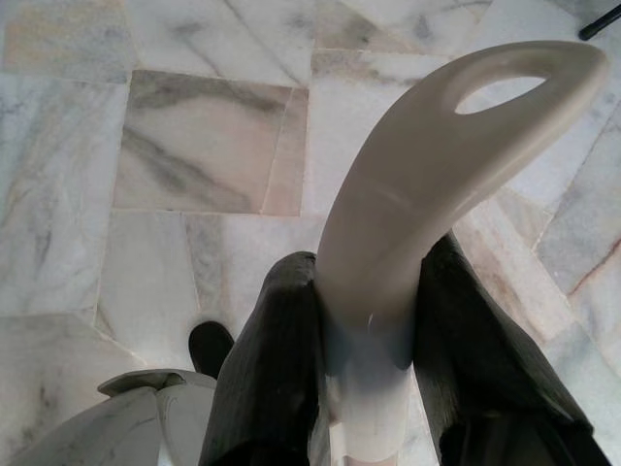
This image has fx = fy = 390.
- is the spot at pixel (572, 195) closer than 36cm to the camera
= no
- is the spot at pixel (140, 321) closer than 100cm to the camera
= yes
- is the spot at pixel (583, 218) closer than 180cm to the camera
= yes
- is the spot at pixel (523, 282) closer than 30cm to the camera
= no
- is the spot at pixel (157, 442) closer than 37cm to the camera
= yes
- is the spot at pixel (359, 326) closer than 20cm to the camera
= yes
